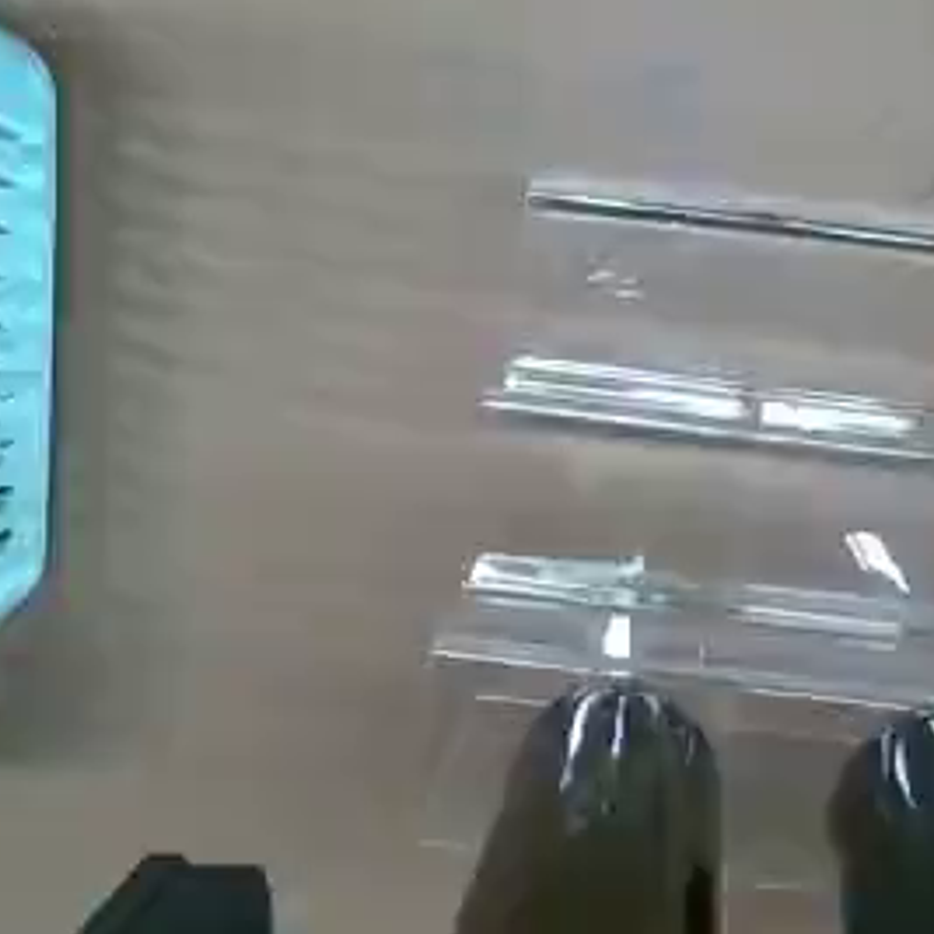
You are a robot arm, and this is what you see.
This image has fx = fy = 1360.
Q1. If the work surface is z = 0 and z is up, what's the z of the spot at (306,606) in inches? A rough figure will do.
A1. 0

